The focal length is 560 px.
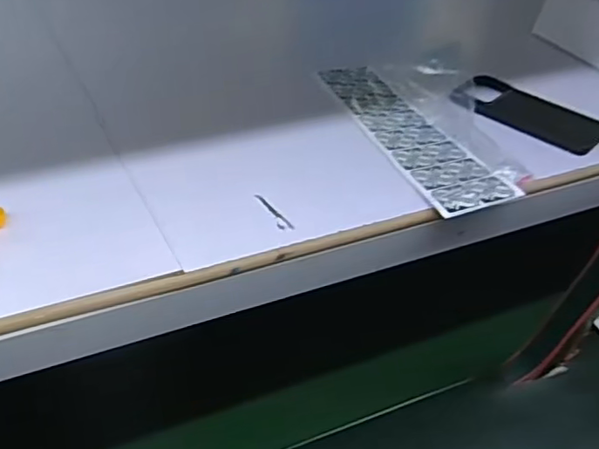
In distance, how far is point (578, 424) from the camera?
39.27 inches

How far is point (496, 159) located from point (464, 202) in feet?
0.268

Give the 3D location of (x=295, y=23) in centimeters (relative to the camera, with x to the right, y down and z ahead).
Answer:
(-3.1, -48.2, 150.6)

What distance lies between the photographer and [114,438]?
86.0 centimetres

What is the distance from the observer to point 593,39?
89.6 cm

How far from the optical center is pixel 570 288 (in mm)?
874

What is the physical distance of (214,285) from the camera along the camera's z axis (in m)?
0.642

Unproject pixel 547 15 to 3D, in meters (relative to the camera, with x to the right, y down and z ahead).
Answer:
(0.341, -0.286, 0.935)

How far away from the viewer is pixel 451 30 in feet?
5.002

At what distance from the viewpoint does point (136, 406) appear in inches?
34.79

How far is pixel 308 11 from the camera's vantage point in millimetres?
1497

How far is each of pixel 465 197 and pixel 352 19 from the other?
1.033 metres

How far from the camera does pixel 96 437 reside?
2.764 feet

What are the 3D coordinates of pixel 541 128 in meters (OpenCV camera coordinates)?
(0.270, -0.101, 0.734)

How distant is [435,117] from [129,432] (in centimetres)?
66.0
